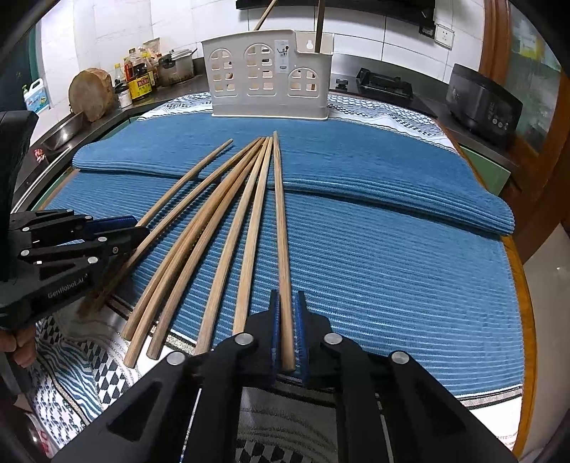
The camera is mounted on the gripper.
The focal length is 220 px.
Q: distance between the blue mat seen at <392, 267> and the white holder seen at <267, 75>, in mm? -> 288 millimeters
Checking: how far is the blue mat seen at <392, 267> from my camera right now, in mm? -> 141 millimeters
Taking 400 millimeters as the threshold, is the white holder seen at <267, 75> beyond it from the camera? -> nope
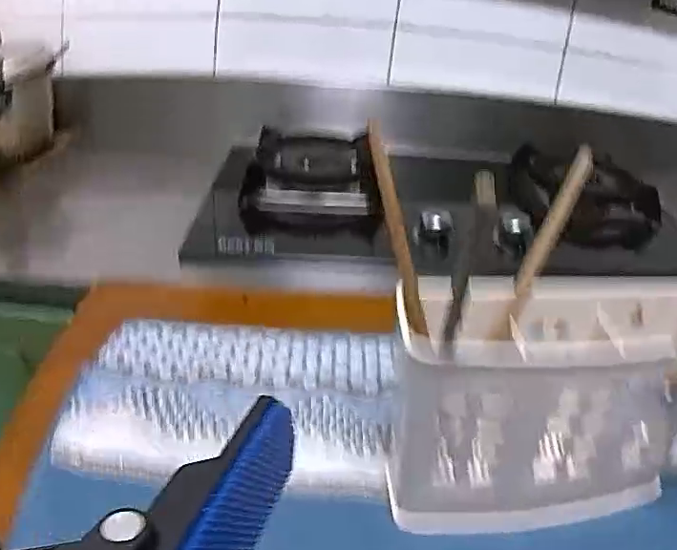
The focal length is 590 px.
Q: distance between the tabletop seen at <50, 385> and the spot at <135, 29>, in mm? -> 768 millimeters
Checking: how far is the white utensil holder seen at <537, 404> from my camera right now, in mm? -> 291 millimeters
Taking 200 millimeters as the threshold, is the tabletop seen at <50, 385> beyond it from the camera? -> yep
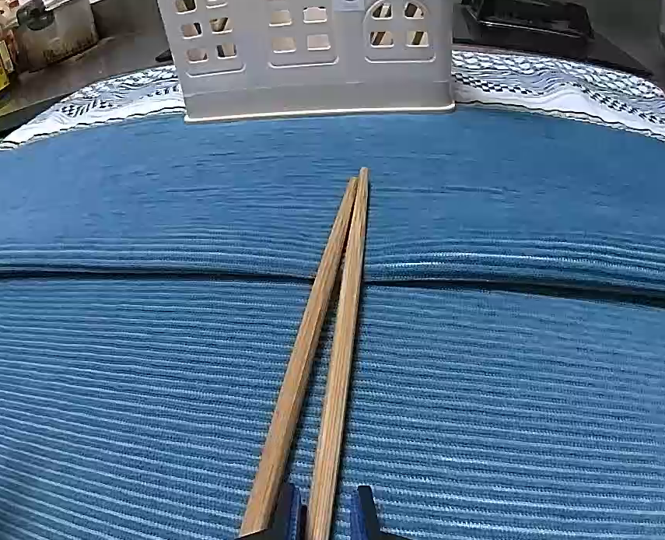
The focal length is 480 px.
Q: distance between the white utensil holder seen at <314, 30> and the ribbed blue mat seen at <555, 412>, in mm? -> 256 millimeters
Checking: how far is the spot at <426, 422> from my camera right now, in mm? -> 137 millimeters
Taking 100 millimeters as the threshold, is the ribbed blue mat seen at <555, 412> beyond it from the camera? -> yep
